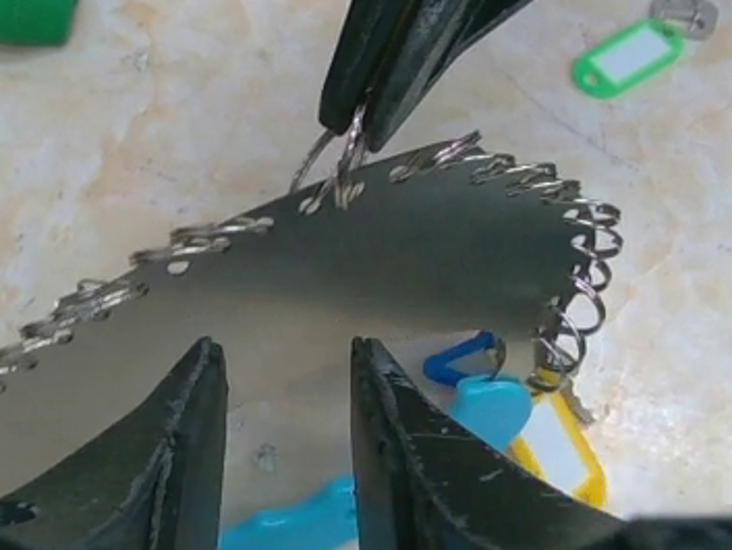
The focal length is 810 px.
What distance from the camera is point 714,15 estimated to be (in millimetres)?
340

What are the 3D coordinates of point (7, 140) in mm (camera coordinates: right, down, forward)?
(-141, -53, 304)

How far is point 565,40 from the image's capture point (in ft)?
1.096

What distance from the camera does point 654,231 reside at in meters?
0.297

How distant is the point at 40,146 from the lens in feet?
0.995

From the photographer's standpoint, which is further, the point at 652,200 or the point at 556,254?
the point at 652,200

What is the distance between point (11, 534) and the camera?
6.4 centimetres

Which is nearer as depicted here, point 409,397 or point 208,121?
point 409,397

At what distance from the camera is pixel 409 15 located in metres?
0.137

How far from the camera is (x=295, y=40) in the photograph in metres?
0.330

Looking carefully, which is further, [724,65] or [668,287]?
[724,65]

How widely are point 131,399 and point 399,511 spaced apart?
0.113 m

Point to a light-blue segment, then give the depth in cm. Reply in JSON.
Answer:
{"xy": [285, 536], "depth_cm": 23.0}

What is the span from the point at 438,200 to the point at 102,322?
73mm

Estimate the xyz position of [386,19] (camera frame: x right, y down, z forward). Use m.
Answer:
(0.003, -0.043, 0.137)

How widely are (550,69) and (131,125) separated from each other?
0.547ft

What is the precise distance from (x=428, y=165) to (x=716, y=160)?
0.623ft

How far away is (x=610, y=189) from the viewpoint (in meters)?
0.304
